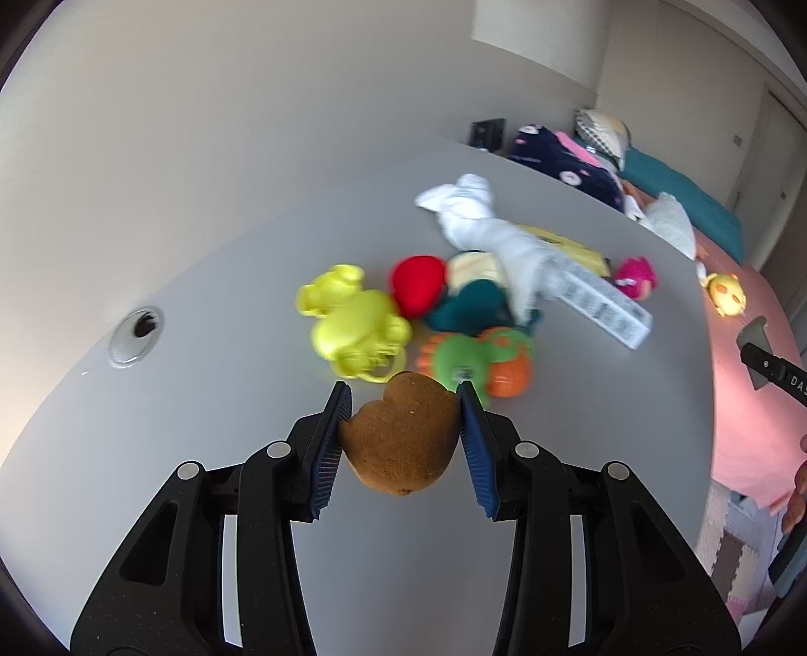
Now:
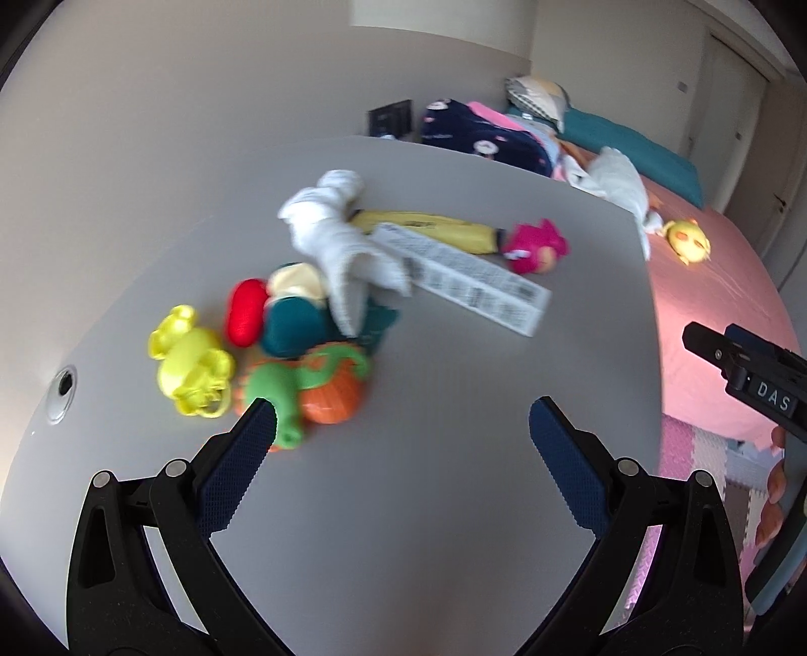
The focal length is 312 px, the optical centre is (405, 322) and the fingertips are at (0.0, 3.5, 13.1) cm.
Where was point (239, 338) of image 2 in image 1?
[412, 308]
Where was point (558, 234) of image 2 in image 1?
[652, 271]
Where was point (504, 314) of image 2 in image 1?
[619, 328]
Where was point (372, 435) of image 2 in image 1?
[535, 411]
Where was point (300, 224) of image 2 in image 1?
[450, 217]
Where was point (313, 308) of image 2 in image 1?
[498, 294]
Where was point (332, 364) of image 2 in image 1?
[514, 345]
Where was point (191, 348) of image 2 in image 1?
[367, 309]
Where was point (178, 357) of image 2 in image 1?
[350, 316]
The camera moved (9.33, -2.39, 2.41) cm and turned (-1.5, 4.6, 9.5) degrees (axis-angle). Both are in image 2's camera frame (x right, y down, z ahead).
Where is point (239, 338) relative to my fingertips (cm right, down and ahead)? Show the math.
In image 1: (412, 308)
Lens distortion: too large to triangulate
Estimated depth ≈ 18.2 cm
Right of the camera ≈ -10.7 cm
Down from the camera ≈ 1.0 cm
Offset = (right, down, depth) - fingertips = (-10.7, 1.0, 18.2) - (0.0, 3.5, 13.1) = (-10.7, -2.5, 5.1) cm
Between the fingers? no
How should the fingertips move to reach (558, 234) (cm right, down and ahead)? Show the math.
In image 1: (652, 271)
Lens distortion: too large to triangulate
Estimated depth ≈ 24.7 cm
Right of the camera ≈ 13.7 cm
Down from the camera ≈ -7.8 cm
Offset = (right, down, depth) - fingertips = (13.7, -7.8, 24.7) - (0.0, 3.5, 13.1) = (13.7, -11.3, 11.6) cm
Between the fingers? no
